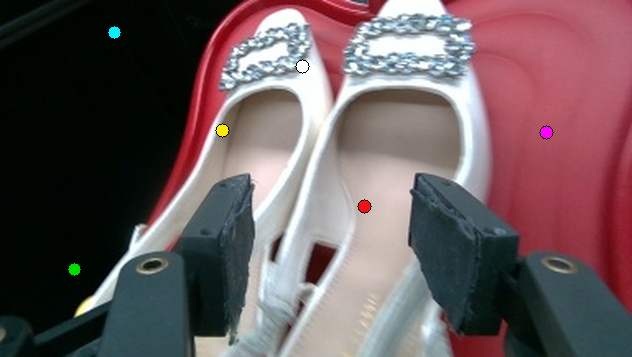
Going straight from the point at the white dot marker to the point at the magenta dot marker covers 5 in.
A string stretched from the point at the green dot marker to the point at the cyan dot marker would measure 30 in.
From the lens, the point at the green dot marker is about 45 in away.
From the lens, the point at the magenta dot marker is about 7 in away.
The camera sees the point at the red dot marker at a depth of 7 in.
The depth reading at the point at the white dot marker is 7 in.
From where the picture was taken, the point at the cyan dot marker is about 42 in away.
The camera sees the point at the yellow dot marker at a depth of 8 in.
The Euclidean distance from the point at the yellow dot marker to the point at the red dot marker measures 4 in.
